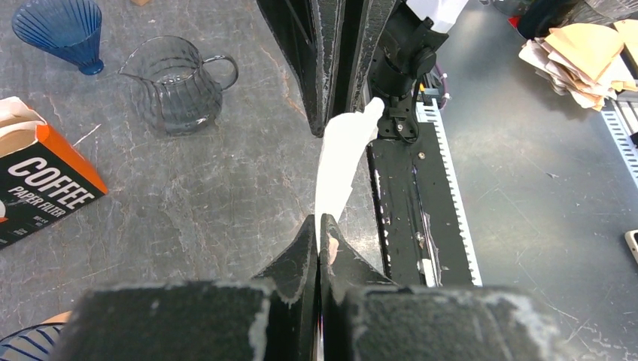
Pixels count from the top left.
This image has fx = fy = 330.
Point 74,168 is at a depth of 33.0 cm.
distance from point 88,256 to point 490,142 is roughly 58.8 cm
Of point 116,96 and point 462,52, the more distant from the viewpoint is point 462,52.
From where the picture was taken, point 141,131 is about 44.1 cm away.
